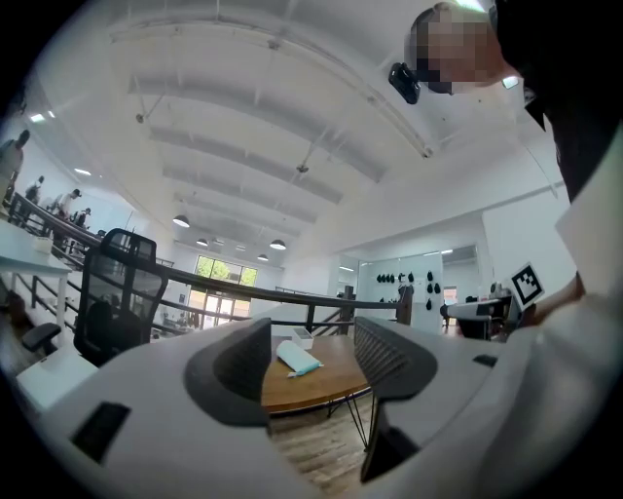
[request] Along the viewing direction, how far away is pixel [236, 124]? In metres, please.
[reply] 2.234 metres
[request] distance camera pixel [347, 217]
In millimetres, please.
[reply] 3838 millimetres
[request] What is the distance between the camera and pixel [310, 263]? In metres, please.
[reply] 5.445 metres
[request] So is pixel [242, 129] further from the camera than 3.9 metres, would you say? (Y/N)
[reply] N
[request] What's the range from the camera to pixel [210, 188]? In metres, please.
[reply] 3.933 metres
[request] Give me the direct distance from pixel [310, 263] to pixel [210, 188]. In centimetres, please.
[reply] 428.8 centimetres
